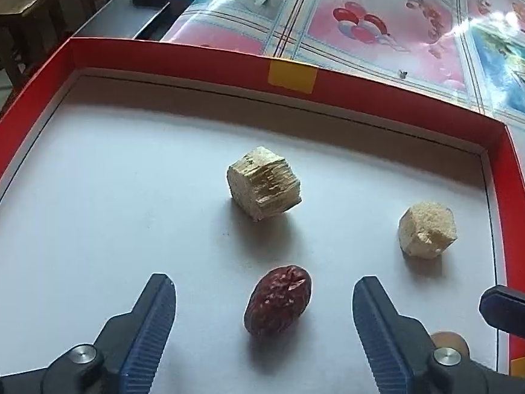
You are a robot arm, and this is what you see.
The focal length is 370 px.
Input: How long do you think the wrinkled dark-red date is?
Output: 3.1 centimetres
Input: The red-rimmed tray is how far from the camera?
Output: 18.0 centimetres
